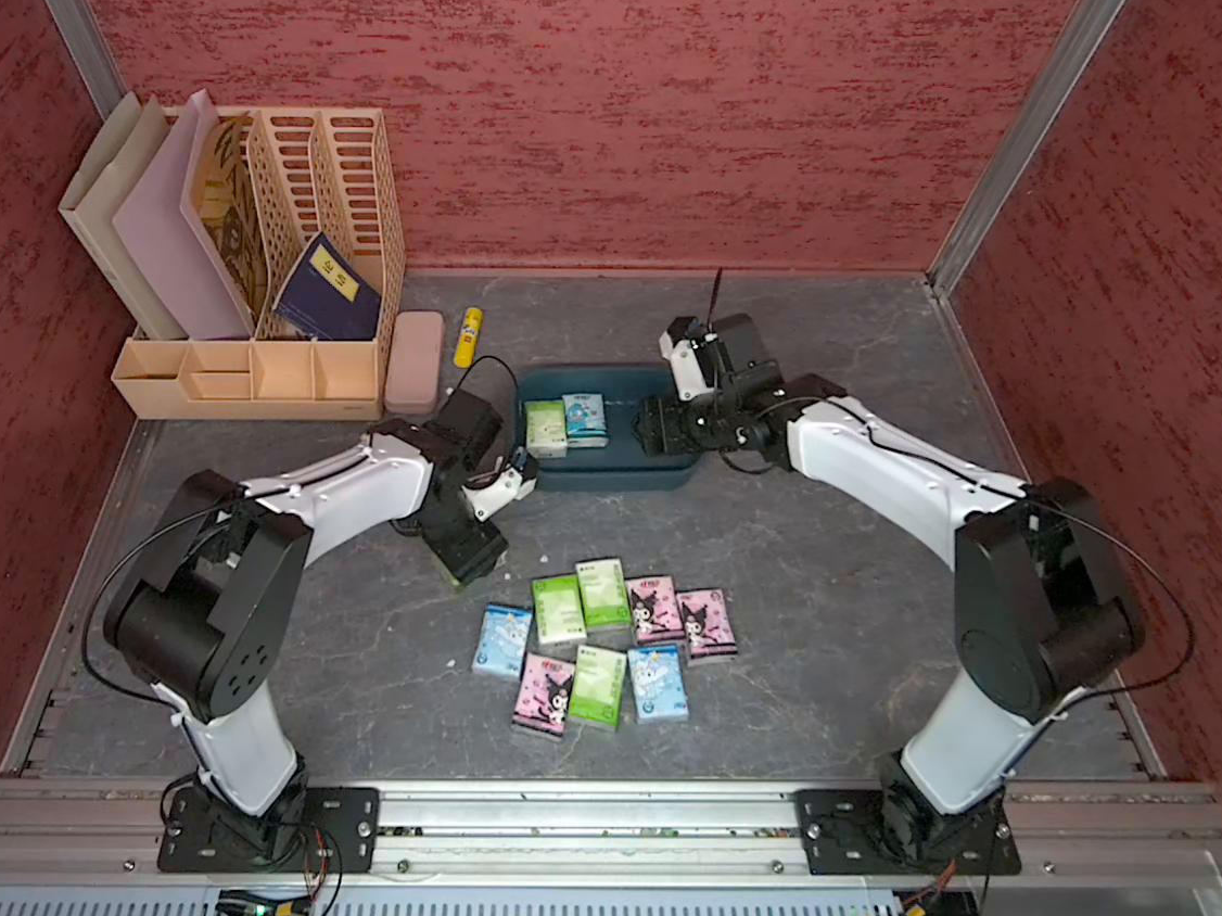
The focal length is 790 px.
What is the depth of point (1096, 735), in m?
0.83
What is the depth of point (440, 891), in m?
0.74
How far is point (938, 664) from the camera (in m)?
0.86
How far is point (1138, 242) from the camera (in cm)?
88.2
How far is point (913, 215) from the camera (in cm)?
119.7
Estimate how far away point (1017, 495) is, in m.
0.51
